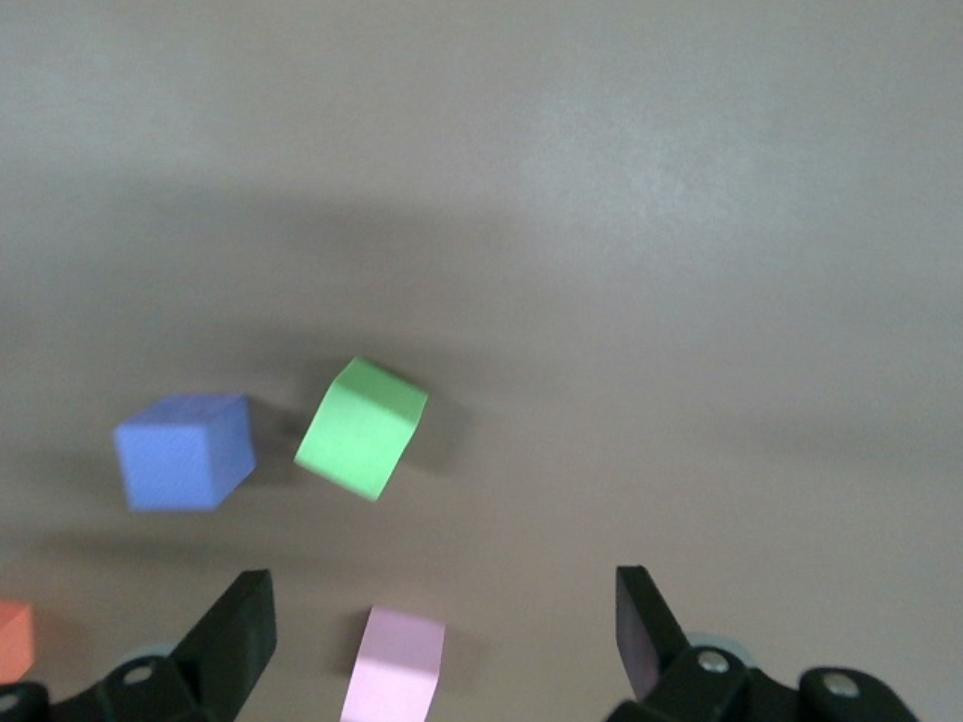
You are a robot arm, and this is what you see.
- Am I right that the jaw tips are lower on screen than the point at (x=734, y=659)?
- No.
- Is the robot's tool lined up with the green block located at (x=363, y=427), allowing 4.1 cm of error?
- no
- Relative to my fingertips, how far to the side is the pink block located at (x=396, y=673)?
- About 5.2 cm left, I think.
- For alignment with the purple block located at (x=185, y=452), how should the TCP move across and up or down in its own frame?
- In the end effector's frame, pointing the fingers straight at the purple block located at (x=185, y=452) calls for a shift of 18.0 cm left and 2.1 cm down.
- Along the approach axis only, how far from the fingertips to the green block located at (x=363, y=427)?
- Close to 20.3 cm.
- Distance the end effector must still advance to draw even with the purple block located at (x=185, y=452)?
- The purple block located at (x=185, y=452) is 20.9 cm ahead.
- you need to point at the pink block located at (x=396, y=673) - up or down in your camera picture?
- Down from the camera's view.
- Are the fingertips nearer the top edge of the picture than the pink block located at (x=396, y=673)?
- Yes.
